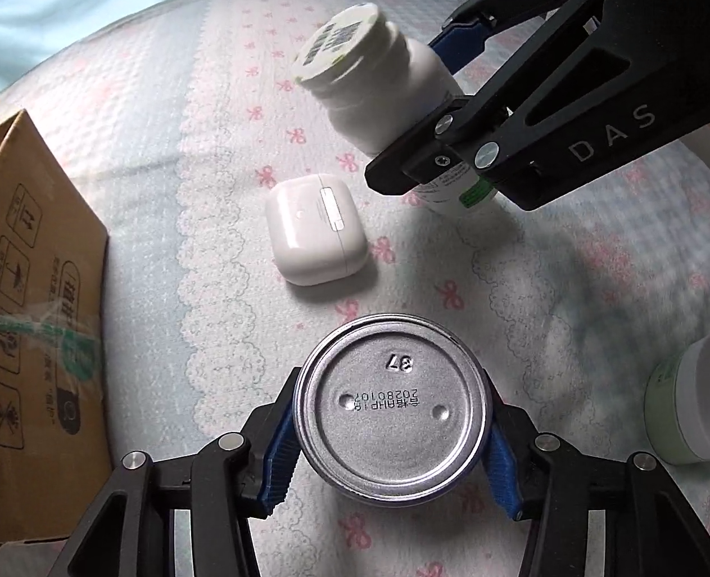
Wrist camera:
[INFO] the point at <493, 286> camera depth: 0.160 m
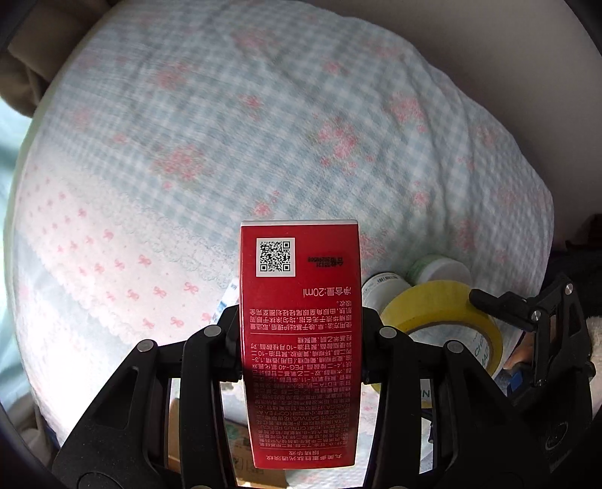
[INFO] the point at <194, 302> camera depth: 0.221 m
